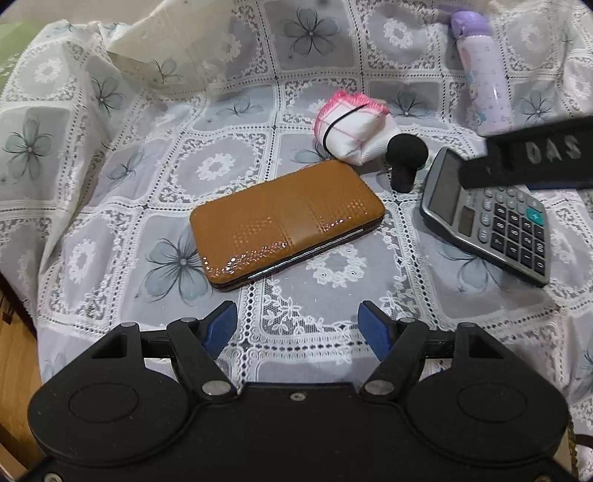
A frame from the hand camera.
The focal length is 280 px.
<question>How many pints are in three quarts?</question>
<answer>There are six pints in three quarts.</answer>
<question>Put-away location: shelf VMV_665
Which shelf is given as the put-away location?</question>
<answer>Shelf VMV_665</answer>
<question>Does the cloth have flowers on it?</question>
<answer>Yes, it does.</answer>
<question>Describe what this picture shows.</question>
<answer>A black gripper reaches over a grey and white floral cloth holding a shiny brown case, a calculator, a pink and white bundle, a small black knobbed object and a pale purple bottle.</answer>
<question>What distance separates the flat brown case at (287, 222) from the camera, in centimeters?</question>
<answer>21.0 cm</answer>
